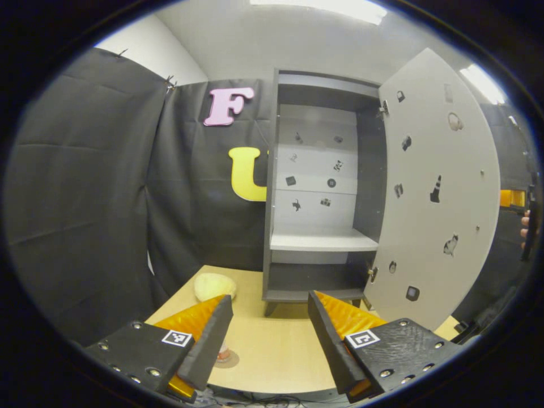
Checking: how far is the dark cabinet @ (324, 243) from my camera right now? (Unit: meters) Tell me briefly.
The depth of the dark cabinet @ (324, 243) is 0.544 meters.
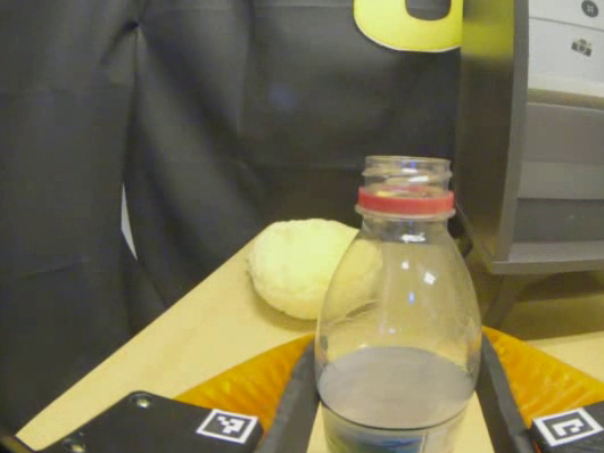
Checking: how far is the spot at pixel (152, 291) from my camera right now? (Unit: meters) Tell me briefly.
The depth of the spot at pixel (152, 291) is 0.946 meters.
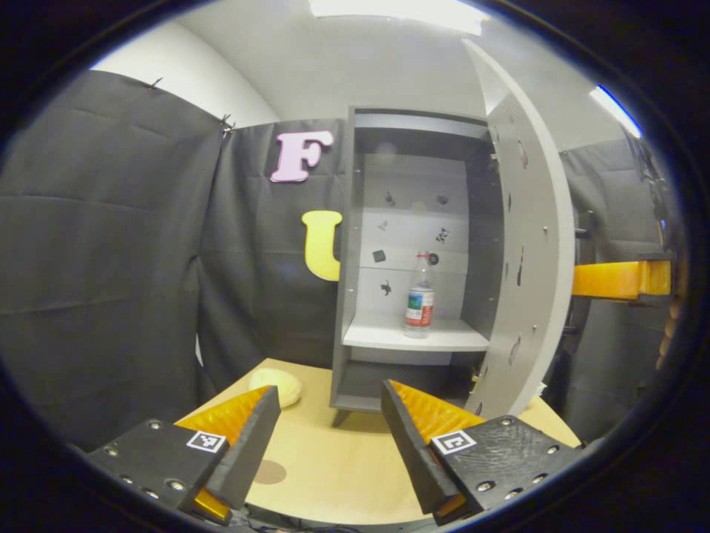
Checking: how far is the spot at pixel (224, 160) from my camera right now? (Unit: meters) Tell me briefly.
The depth of the spot at pixel (224, 160) is 0.962 meters.
